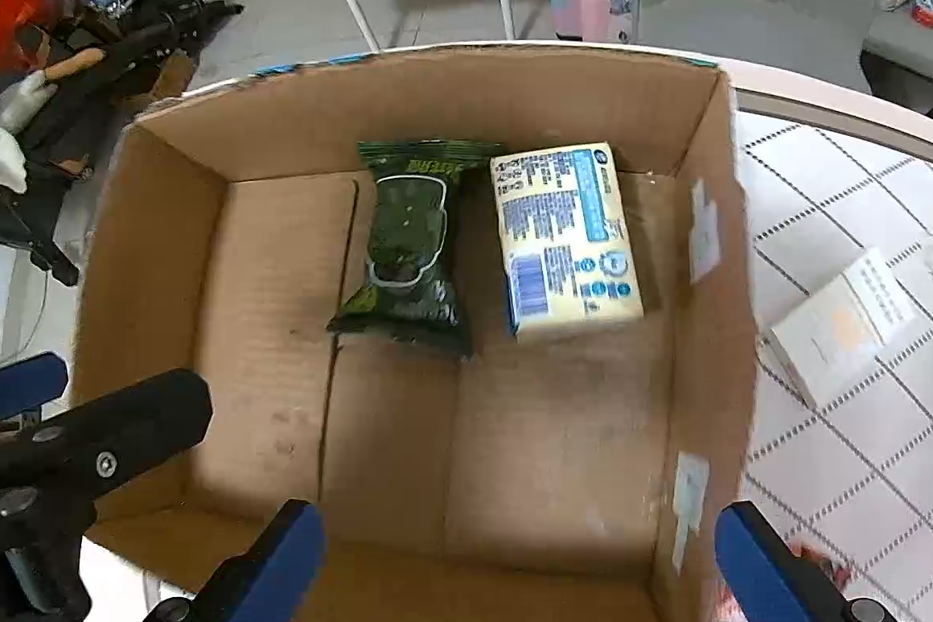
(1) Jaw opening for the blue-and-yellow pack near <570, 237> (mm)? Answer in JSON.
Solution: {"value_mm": 61}
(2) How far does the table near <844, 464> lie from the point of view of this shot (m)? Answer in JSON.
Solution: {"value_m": 0.252}
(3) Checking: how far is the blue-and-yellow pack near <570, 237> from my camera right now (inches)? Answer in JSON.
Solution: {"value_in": 8.8}
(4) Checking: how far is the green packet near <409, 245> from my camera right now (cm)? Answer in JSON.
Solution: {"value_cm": 23.7}
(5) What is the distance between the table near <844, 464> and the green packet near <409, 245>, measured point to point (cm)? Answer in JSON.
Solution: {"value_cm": 28.1}
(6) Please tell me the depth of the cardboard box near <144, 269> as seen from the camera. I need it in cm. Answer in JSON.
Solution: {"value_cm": 24.4}
